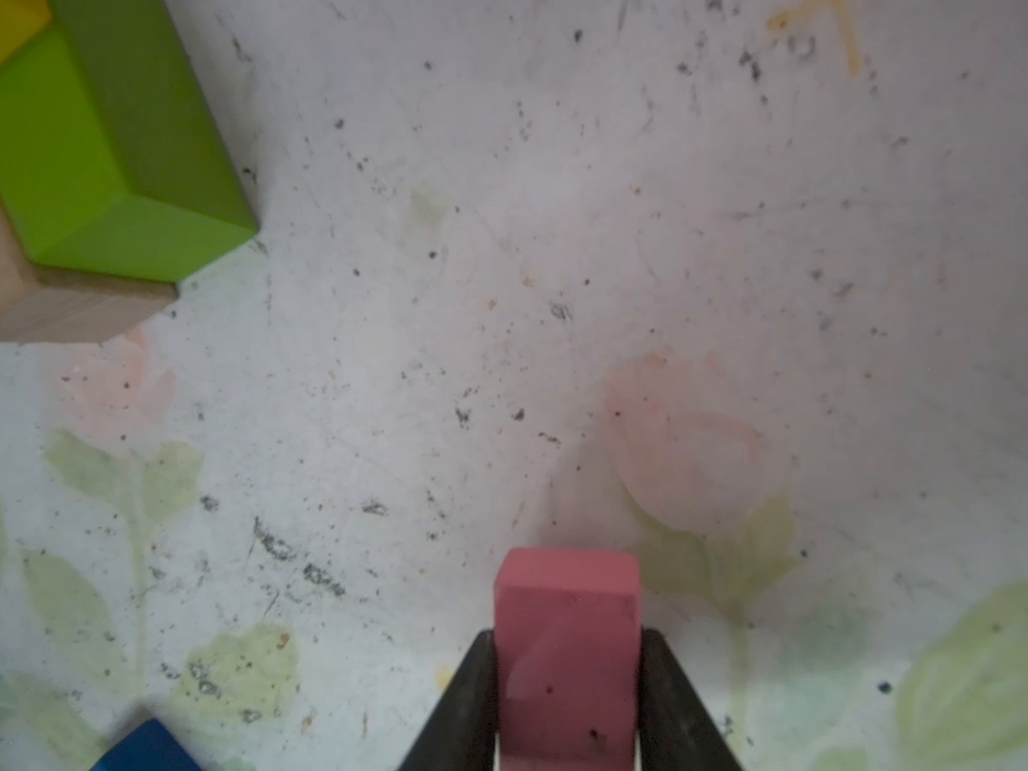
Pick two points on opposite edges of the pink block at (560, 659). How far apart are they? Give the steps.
True size ≈ 2.8 cm
Opposite edges: (497, 659), (638, 659)
Size in the image = 638 - 497 = 141 px
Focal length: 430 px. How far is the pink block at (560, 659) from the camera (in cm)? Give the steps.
Distance = focal length · true size / size in the image = 430 · 2.8 / 141 = 8.5 cm
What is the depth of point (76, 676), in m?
0.140
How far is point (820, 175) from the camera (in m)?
0.090
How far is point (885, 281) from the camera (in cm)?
9.1
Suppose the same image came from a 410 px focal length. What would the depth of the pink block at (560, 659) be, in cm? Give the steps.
Distance = focal length · true size / size in the image = 410 · 2.8 / 141 = 8.1 cm
